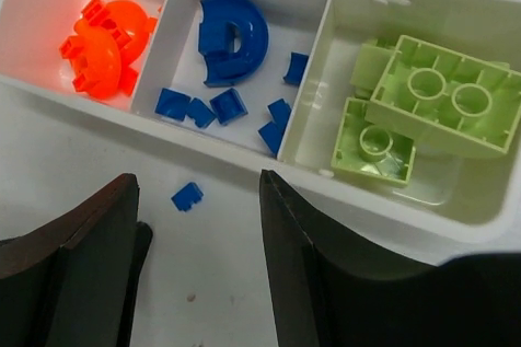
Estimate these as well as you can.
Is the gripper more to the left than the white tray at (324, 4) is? Yep.
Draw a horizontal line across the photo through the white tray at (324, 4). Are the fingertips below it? Yep.
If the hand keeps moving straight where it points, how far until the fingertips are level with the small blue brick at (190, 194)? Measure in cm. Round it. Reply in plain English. Moving straight along its axis, the tool tip reaches the level of the small blue brick at (190, 194) after 5 centimeters.
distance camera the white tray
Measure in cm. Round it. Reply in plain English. Measured from the camera, the white tray is 22 centimeters away.
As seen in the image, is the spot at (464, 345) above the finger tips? Nope.
